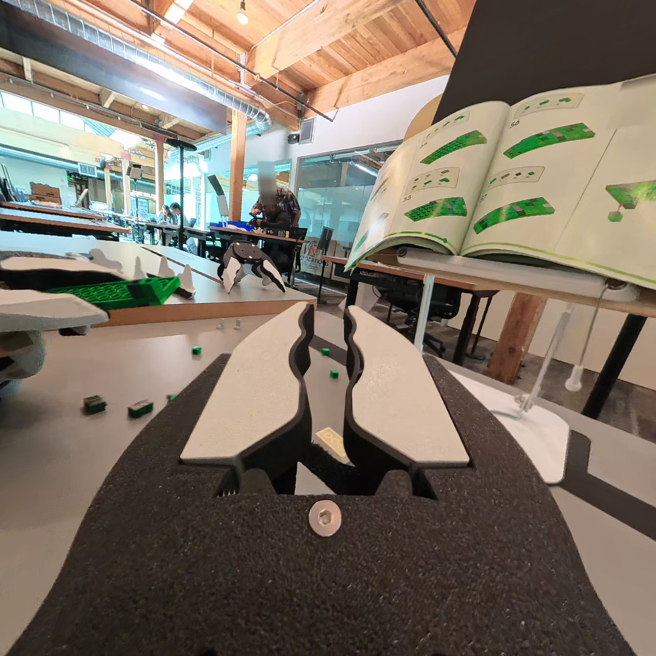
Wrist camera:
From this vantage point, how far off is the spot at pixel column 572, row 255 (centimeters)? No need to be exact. roughly 22 cm
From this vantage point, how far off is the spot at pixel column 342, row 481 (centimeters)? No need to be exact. roughly 20 cm
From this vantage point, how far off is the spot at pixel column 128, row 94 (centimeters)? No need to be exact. roughly 382 cm
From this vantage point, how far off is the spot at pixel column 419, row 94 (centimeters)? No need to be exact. roughly 370 cm
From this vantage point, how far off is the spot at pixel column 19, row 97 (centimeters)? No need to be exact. roughly 494 cm
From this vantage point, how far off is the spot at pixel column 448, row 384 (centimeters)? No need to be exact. roughly 8 cm
